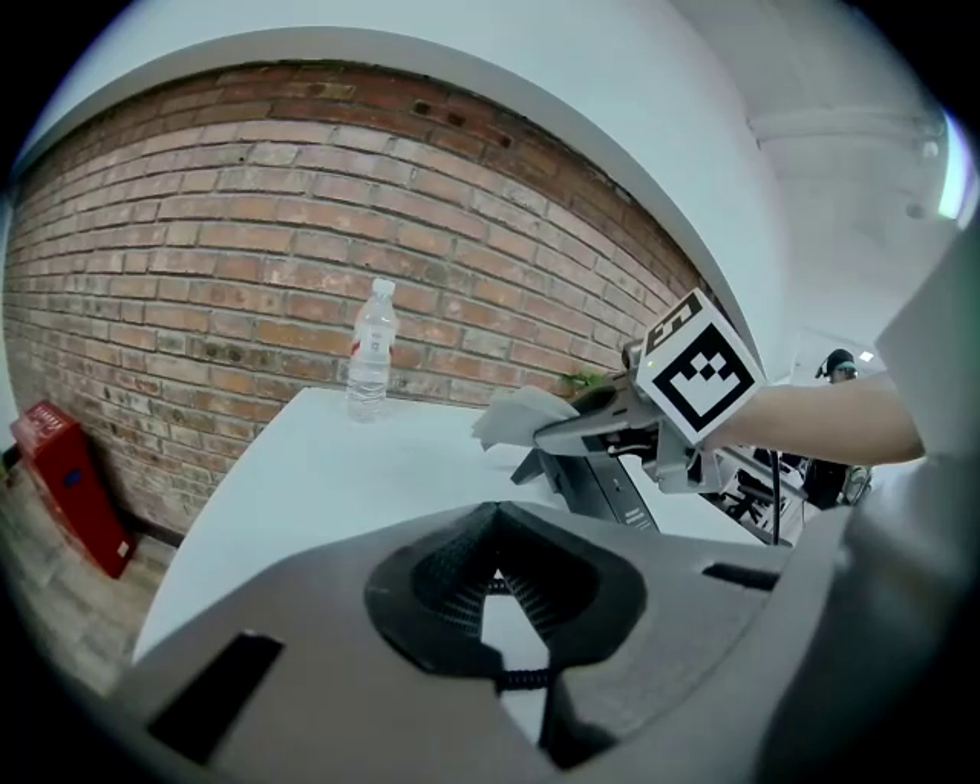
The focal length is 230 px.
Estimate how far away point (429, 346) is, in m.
0.476
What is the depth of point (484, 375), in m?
0.547
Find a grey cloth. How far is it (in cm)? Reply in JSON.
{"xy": [512, 417], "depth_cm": 24.1}
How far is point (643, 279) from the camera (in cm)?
63.1
